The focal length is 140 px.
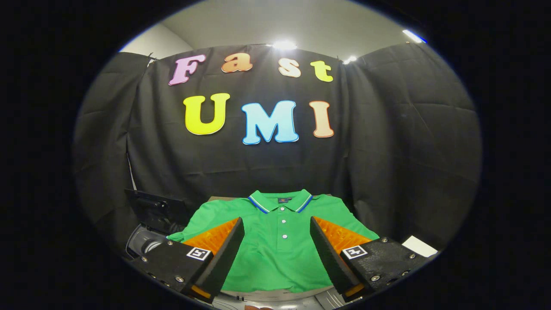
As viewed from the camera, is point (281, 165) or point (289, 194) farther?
point (281, 165)

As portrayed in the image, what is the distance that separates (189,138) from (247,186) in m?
0.527

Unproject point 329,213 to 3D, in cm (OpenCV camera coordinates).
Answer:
(12.2, 14.4, 29.9)

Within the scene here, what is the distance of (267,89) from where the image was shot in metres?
0.843

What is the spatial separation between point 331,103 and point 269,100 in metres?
0.461

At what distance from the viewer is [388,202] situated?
66.7 centimetres

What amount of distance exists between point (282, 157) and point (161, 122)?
0.884 m

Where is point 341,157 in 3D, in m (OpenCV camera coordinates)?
(0.462, -0.029, 0.962)

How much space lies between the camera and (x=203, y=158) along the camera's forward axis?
799 mm

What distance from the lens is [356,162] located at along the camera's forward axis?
875 mm

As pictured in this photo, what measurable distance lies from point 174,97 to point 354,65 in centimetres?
145.4

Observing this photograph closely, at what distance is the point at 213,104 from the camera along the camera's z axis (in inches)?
31.19

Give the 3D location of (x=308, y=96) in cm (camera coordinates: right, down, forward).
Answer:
(21.0, -52.4, 89.3)

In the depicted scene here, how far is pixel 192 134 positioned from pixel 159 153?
0.291 m

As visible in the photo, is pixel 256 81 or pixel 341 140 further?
pixel 341 140

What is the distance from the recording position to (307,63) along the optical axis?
2.876ft

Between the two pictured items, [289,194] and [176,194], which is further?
[176,194]

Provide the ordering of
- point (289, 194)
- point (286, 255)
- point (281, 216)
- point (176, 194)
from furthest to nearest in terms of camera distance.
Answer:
point (176, 194) > point (289, 194) > point (281, 216) > point (286, 255)

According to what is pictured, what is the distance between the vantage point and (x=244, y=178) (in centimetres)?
86.2

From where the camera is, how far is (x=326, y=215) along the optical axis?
29.3 cm

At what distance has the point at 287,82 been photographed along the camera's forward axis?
86.1cm

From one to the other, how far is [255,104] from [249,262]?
0.913 m

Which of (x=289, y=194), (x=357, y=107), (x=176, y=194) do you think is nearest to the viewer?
(x=289, y=194)
